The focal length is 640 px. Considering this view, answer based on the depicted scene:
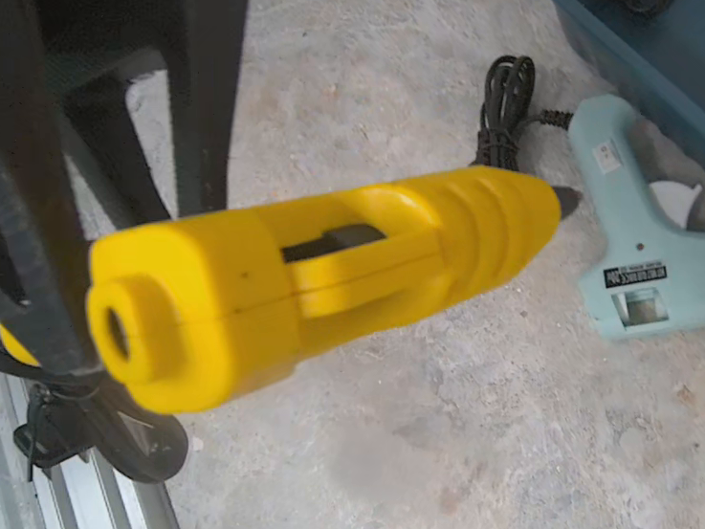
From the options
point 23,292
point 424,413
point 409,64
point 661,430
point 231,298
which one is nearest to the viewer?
point 231,298

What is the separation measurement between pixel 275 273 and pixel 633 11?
1.014ft

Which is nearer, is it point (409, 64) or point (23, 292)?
point (23, 292)

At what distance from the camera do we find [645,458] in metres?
0.273

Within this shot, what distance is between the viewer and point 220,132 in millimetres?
175

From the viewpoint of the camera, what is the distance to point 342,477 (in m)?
0.342

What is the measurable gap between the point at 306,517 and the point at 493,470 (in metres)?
0.102

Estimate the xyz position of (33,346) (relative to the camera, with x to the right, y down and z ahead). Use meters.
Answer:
(-0.064, 0.017, 0.155)

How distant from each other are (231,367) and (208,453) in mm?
287

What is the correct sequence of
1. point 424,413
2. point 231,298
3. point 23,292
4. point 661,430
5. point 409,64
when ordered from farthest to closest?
1. point 409,64
2. point 424,413
3. point 661,430
4. point 23,292
5. point 231,298

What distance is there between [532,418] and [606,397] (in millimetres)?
38

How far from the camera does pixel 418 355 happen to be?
34.4cm

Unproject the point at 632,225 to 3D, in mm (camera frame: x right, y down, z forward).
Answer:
(134, -17, 287)

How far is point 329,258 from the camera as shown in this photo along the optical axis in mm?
121

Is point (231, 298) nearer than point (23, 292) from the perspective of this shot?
Yes

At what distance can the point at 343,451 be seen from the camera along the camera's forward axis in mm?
346

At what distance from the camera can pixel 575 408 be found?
29.6cm

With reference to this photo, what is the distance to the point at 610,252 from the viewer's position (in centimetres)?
29.1

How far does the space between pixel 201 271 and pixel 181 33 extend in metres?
0.078

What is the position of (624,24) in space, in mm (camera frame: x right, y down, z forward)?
(154, -127, 345)

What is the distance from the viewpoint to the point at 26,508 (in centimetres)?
41.9
